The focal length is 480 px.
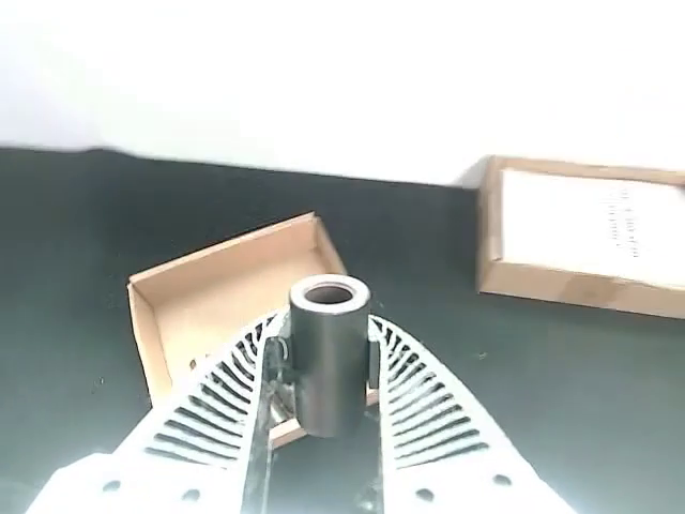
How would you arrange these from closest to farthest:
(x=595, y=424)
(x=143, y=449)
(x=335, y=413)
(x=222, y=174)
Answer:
(x=143, y=449)
(x=335, y=413)
(x=595, y=424)
(x=222, y=174)

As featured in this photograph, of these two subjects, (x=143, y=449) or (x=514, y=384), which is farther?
(x=514, y=384)

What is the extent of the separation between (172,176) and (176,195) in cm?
2.7

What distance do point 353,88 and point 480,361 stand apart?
0.247 m

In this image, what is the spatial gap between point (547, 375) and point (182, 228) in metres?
0.347

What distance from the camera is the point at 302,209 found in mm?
480

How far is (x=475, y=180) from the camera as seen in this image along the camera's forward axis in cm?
47.8

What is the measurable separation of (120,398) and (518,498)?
0.377 meters

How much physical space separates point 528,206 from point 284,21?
0.251 metres

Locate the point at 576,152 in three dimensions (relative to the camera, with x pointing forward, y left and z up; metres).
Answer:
(0.438, -0.213, 0.088)

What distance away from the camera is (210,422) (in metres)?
0.093

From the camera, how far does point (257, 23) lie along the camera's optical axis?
37.0 cm

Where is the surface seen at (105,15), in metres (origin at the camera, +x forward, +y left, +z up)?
(0.382, 0.183, 0.184)

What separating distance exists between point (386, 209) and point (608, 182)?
19.8 cm

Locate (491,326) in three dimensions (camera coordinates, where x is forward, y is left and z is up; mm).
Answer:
(403, -126, -62)

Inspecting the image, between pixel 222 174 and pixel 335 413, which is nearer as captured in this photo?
pixel 335 413

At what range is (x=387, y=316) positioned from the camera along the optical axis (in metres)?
0.412

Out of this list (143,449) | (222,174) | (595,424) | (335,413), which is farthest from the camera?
(222,174)

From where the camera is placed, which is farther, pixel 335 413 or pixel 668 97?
pixel 668 97

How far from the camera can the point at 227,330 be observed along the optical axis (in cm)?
40.7

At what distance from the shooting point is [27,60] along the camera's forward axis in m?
0.429

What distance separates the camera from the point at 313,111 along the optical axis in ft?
1.435

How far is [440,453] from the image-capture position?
83mm
